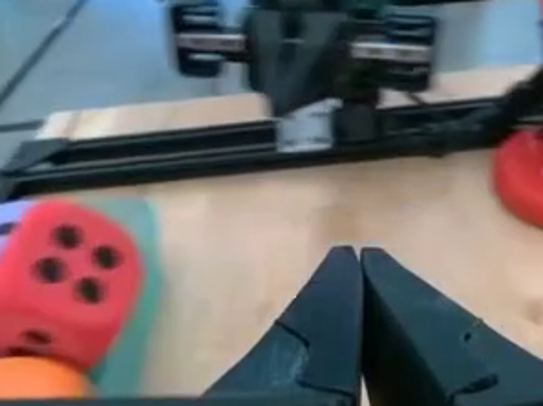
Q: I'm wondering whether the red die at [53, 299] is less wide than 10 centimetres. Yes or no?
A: yes
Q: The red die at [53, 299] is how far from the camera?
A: 328 millimetres
